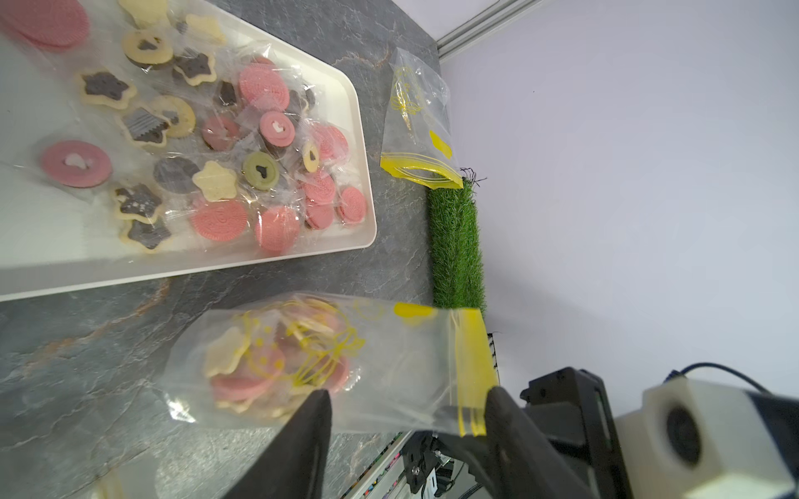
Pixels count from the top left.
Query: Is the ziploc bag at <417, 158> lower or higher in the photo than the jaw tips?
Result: higher
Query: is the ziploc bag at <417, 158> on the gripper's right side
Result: yep
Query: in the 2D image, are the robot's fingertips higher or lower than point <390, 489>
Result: higher
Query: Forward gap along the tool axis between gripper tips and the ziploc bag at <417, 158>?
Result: around 40.6 cm
